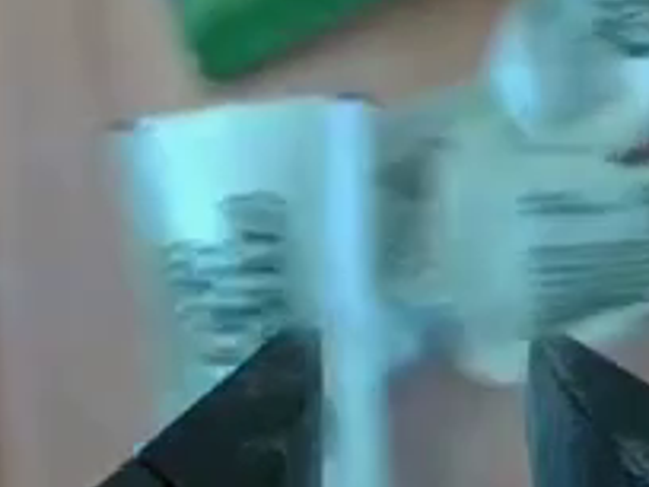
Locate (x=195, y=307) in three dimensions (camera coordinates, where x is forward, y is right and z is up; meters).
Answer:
(0.134, -0.017, -0.008)

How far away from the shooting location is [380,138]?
137mm

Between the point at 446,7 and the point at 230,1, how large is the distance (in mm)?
31

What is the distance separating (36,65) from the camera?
0.466 feet

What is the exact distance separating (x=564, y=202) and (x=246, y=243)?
0.042 meters

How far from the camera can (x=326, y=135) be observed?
0.132 m

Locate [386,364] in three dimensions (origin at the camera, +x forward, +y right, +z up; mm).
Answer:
(137, 8, -16)

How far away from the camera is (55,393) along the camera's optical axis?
13.5 cm

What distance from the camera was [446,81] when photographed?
0.478ft

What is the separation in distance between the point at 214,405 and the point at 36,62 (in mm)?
74

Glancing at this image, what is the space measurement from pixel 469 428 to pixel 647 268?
3.2 cm

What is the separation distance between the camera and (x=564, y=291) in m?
0.132

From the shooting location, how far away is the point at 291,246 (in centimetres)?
13.1

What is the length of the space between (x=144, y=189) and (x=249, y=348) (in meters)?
0.026

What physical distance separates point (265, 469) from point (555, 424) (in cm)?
3.7

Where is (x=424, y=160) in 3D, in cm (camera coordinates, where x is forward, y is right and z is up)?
(13.6, 1.3, 1.1)

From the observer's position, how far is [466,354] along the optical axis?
0.133 m

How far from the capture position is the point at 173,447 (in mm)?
79
